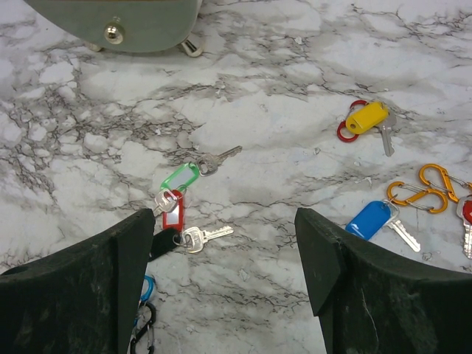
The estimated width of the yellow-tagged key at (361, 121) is 0.021 metres.
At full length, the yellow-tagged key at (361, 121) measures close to 0.046 metres.
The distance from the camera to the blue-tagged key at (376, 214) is 0.265 metres.
